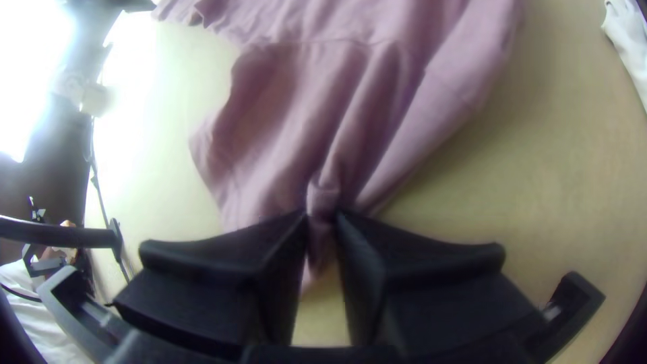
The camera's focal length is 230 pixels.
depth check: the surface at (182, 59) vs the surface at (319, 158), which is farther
The surface at (182, 59).
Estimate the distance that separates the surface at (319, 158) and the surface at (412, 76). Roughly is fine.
6 centimetres.
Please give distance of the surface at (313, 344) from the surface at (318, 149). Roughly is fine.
12 centimetres.
